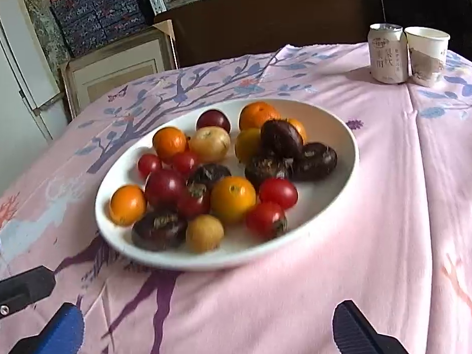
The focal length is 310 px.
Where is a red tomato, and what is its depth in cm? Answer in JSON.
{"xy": [279, 190], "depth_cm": 24.2}
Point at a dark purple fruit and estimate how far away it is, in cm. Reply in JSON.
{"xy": [160, 229], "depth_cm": 24.8}
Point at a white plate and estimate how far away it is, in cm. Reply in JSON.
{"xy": [324, 122], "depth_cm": 30.3}
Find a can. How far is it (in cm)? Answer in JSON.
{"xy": [386, 39], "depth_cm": 35.4}
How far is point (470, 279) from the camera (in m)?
0.159
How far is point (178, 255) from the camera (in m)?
0.248
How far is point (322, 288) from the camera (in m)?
0.201
